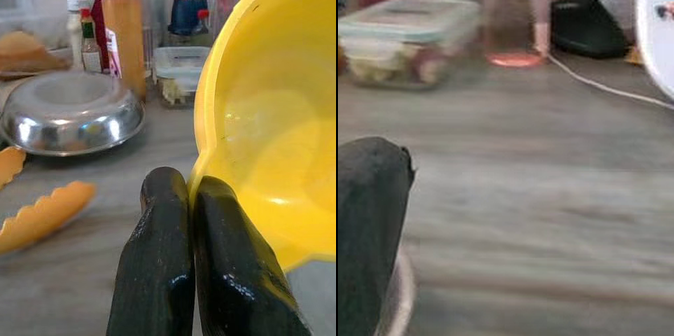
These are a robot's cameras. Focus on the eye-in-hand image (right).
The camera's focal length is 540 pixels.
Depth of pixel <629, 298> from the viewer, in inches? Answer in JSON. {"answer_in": 10.2}
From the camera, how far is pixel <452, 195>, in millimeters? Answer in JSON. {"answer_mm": 346}
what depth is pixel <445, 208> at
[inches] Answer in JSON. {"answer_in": 13.1}
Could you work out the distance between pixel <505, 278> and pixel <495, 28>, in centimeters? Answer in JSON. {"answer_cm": 37.9}
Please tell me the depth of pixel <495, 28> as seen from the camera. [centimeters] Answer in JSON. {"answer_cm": 58.8}
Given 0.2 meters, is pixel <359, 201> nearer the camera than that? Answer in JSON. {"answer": true}
